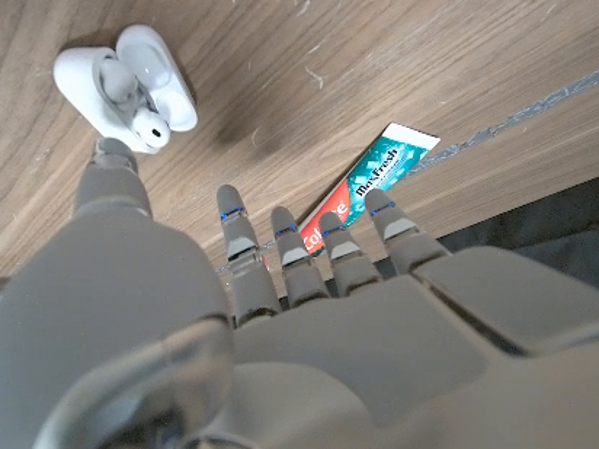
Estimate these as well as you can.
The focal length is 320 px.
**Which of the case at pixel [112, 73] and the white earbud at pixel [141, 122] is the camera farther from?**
white earbud

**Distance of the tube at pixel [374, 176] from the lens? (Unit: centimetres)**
29.2

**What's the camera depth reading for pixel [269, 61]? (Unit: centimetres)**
17.7

